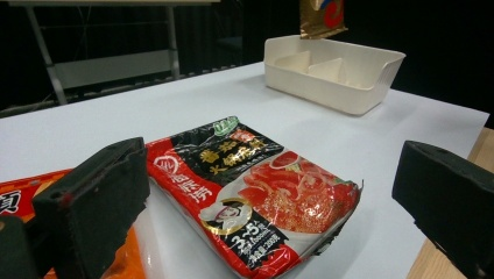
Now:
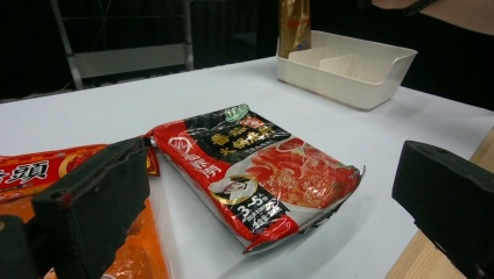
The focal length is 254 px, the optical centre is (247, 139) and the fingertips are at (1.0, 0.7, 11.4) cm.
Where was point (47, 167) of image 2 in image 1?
[18, 198]
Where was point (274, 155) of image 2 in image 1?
[267, 173]
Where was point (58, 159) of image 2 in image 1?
[32, 188]
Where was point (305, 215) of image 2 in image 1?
[305, 242]
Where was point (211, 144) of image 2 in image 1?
[200, 162]
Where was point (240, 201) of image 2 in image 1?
[234, 231]
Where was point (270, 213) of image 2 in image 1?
[268, 243]
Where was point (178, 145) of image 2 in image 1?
[165, 165]
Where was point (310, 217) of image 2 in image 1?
[310, 244]
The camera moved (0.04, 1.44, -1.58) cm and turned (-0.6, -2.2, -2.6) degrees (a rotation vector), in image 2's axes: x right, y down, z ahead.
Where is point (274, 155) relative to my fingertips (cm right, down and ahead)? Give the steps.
Same point in image 1: (267, 173)
Lens distortion: small
Without the rotation = (267, 173) rotated by (0.6, 2.2, 2.6) degrees = (275, 172)
Parallax in y = 172 - 155 = 17 px
Pixels from centre = 172 - 139 = 33 px
Depth = (focal length * move down - pixels from centre * move ahead) / parallax = (254 * 1.44 - 33 * (-1.58)) / 17 = (365.76 - (-52.14)) / 17 = 417.9 / 17 = 24.6 cm
Right of the camera = (x - centre x) * depth / focal length = (274 - 247) * 24.6 / 254 = 2.6 cm
Down from the camera = (y - centre y) * depth / focal length = (155 - 139) * 24.6 / 254 = 1.5 cm
Offset = (right, down, depth) - fingertips = (2.6, 1.5, 24.6) - (1.0, 0.7, 11.4) = (1.6, 0.8, 13.2) cm
Between the fingers? no
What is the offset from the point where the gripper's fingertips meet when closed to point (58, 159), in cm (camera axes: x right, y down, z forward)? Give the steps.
Same point in image 1: (32, 188)
Lens distortion: small
Without the rotation = (32, 188) rotated by (0.6, 2.2, 2.6) degrees = (47, 175)
Parallax in y = 175 - 159 = 16 px
Pixels from centre = 175 - 139 = 36 px
Depth = (focal length * move down - pixels from centre * move ahead) / parallax = (254 * 1.44 - 36 * (-1.58)) / 16 = (365.76 - (-56.88)) / 16 = 422.64 / 16 = 26.4 cm
Right of the camera ~ -19.8 cm
Down from the camera ~ 2.1 cm
Offset = (right, down, depth) - fingertips = (-19.8, 2.1, 26.4) - (1.0, 0.7, 11.4) = (-20.8, 1.4, 15.0) cm
Between the fingers? no
